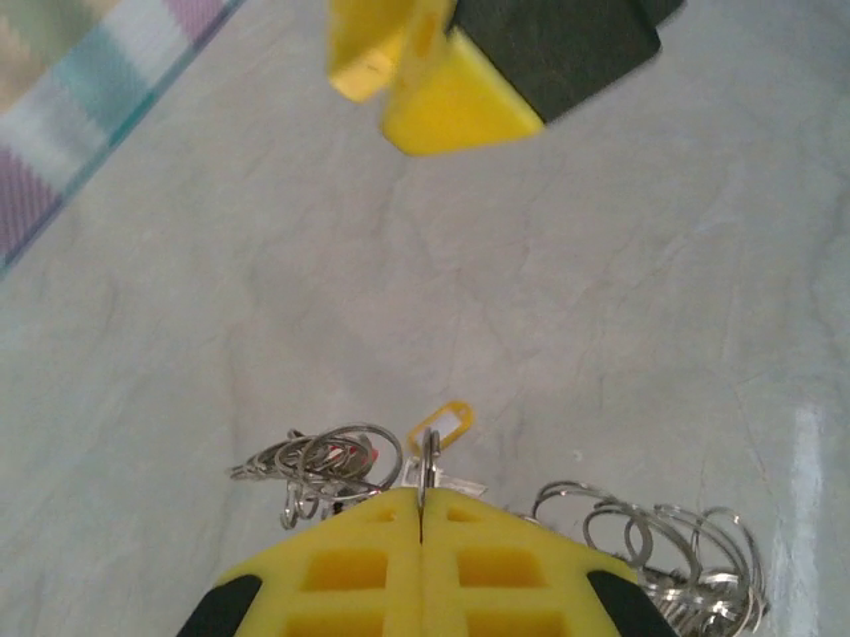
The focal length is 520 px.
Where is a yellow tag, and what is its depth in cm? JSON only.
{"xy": [453, 418], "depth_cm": 34.1}
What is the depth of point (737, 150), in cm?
40.8
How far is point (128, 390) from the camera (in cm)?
40.2
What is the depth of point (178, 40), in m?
0.65
